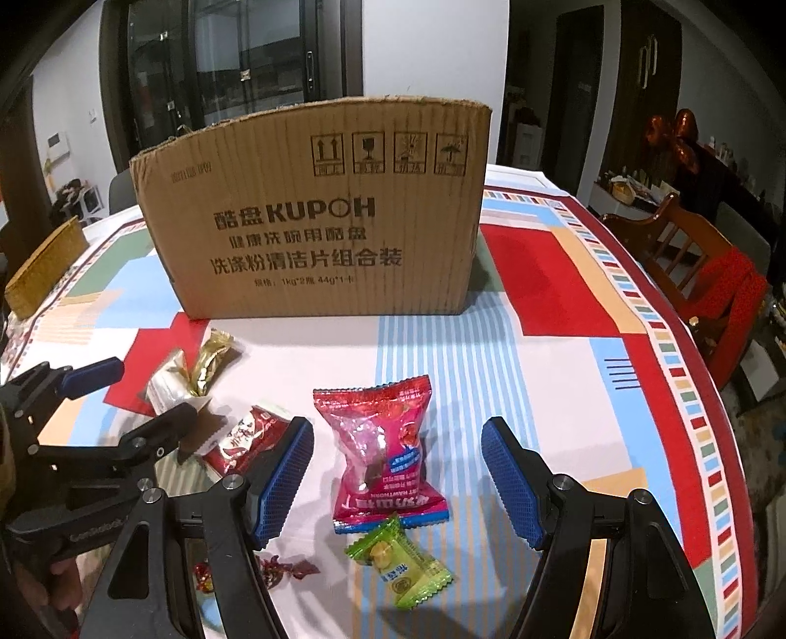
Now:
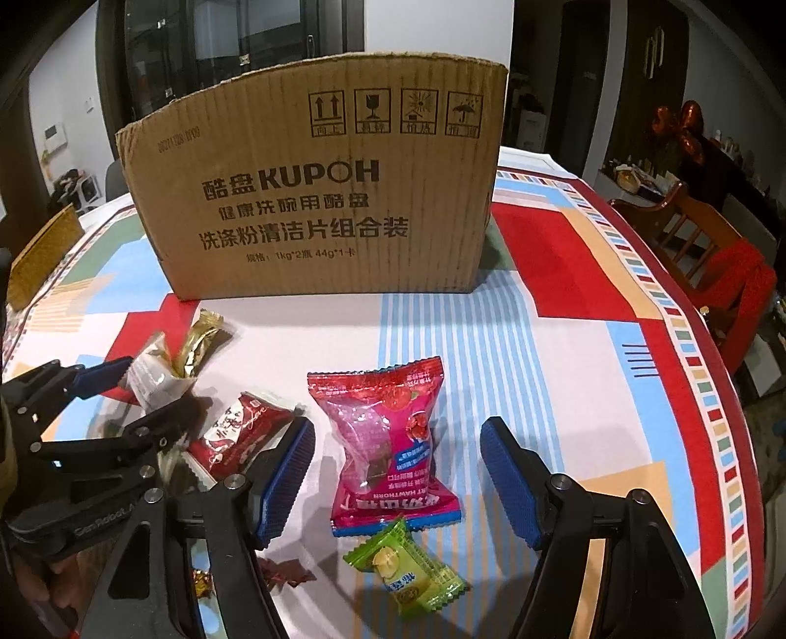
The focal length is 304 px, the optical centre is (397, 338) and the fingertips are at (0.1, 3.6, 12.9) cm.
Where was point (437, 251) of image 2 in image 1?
[429, 277]
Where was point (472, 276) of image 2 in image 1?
[462, 299]
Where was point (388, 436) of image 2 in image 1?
[384, 444]
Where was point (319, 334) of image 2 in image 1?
[322, 354]
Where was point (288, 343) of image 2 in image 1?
[293, 361]
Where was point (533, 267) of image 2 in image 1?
[521, 287]
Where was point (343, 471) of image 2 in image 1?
[344, 475]
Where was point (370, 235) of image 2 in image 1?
[368, 264]
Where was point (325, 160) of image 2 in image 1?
[326, 197]
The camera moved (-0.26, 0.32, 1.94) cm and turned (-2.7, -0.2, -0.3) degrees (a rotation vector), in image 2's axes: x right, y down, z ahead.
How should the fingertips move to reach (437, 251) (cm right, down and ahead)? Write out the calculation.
Match in image 1: (429, 277)
Lens distortion: too large to triangulate
Estimated depth ≈ 17.7 cm
Right of the camera ≈ 2.4 cm
Down from the camera ≈ -5.3 cm
Offset = (right, down, depth) - fingertips = (2.4, -5.3, 17.7) - (0.1, 3.6, 12.9) = (2.3, -8.9, 4.8) cm
Would closing now pinch that exact spot? no
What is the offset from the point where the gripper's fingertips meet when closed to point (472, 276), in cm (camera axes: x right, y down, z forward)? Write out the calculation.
Match in image 1: (462, 299)
Lens distortion: small
Corrected for the turn = (462, 299) rotated by (2.7, 0.2, 0.3) degrees = (464, 285)
Parallax in y = 285 - 276 = 9 px, too small to triangulate
Estimated depth ≈ 19.4 cm
Right of the camera ≈ 5.0 cm
Down from the camera ≈ -4.1 cm
Offset = (right, down, depth) - fingertips = (5.0, -4.1, 19.4) - (0.1, 3.6, 12.9) = (4.9, -7.7, 6.5) cm
Would closing now pinch that exact spot? no
